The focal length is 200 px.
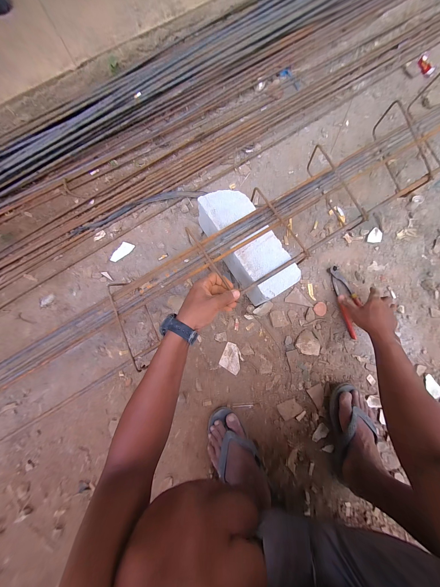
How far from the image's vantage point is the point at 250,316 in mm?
613

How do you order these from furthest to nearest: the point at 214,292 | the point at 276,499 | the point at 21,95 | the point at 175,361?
the point at 21,95
the point at 276,499
the point at 214,292
the point at 175,361

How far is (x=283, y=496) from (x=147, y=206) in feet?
3.027

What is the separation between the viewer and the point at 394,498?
391 millimetres

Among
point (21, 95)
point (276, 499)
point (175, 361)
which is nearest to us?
point (175, 361)

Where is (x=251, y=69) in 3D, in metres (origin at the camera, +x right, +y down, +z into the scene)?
(0.112, -0.789, 0.711)

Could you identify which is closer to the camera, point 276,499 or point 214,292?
point 214,292

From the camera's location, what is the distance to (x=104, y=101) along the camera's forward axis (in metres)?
0.662

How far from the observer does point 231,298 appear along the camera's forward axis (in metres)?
0.400

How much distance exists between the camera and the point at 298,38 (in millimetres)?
719

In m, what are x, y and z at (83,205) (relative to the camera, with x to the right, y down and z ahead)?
(-0.456, -0.293, 0.672)

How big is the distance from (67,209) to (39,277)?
0.240 m

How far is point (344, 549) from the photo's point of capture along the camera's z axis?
0.354 metres

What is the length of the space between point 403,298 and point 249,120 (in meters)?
0.772

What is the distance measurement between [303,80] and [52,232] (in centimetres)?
102.4

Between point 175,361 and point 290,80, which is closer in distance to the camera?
point 175,361

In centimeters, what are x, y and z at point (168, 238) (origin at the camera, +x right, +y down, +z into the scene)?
(-16.8, -18.1, 65.7)

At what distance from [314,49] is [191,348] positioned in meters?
1.141

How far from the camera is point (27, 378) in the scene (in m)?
0.592

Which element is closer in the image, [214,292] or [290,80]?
[214,292]

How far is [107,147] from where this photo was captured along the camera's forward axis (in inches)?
27.75

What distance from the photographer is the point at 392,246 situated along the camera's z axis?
2.059ft

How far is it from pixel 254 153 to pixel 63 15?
2.816ft
